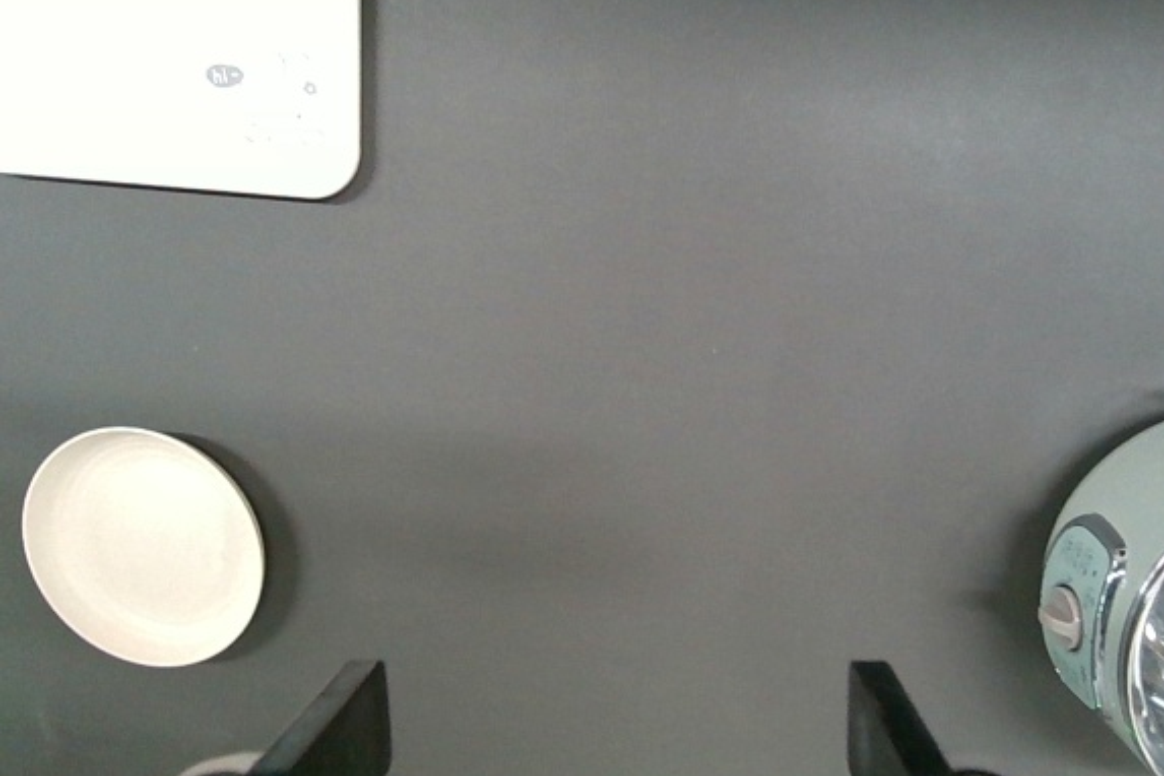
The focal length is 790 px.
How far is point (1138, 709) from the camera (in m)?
0.458
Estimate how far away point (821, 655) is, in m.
0.608
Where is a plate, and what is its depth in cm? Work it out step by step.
Location: (143, 539)
Endpoints: (25, 546), (261, 546)
Apparent size = 261 - 25 = 236 px
Actual size: about 19.2 cm
Distance from the camera = focal length * actual size / apparent size = 790 * 19.2 / 236 = 64.3 cm
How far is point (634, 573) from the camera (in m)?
0.606
